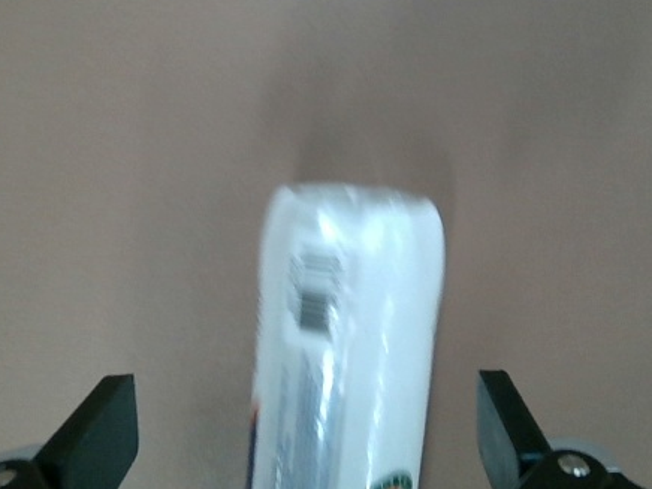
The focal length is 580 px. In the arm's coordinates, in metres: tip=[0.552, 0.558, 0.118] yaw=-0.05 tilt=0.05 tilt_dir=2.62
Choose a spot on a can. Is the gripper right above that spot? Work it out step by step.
Can: at (349, 364)
Spot straight below the gripper: (318, 329)
Gap right in the image ≈ 0.011 m
Gap up in the image ≈ -0.013 m
Image right, in the arm's axes = (cos(yaw), sin(yaw)) = (cos(-0.05), sin(-0.05)) = (0.999, -0.050)
Image up, in the arm's axes = (-sin(yaw), cos(yaw)) = (0.050, 0.999)
Move = gap right × image right + gap up × image up = 0.011 × (0.999, -0.050) + (-0.013) × (0.050, 0.999) = (0.010, -0.014) m
New position = tip + move = (0.552, 0.558) + (0.010, -0.014) = (0.562, 0.544) m
Length of the move = √(0.010² + (-0.014)²) = 0.017 m
Lined up (within 0.02 m)? 0.017 < 0.02, so yes
